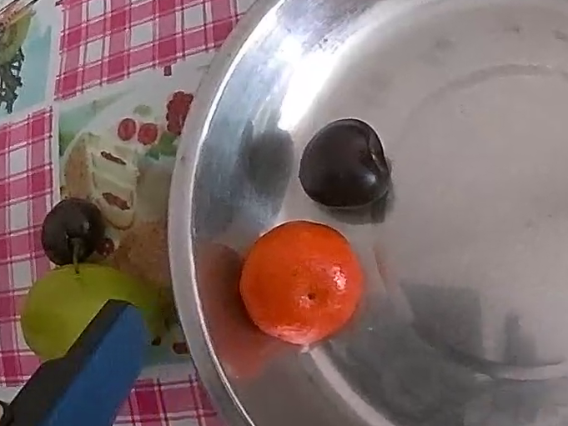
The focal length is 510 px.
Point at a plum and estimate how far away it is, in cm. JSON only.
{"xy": [345, 162], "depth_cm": 16.0}
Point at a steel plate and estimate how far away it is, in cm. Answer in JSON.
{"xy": [228, 102], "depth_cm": 16.3}
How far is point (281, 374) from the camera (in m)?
0.148
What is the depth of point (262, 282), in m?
0.144
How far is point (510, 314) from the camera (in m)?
0.160
